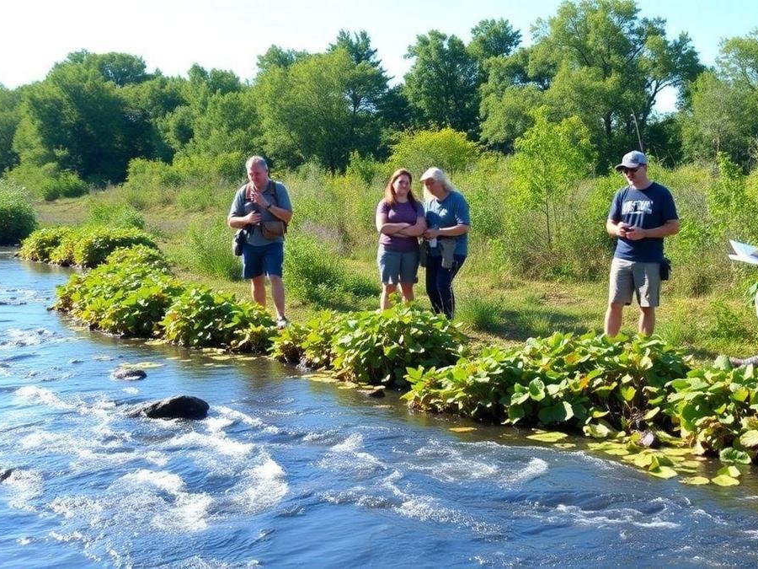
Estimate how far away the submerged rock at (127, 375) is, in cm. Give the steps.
Edge pixels: (111, 374), (147, 374)
Actual size ~ 33.5 cm
Size in the image = 147 - 111 = 36 px
Focal length ~ 970 px
Depth = focal length * actual size / size in the image = 970 * 33.5 / 36 = 902.6 cm
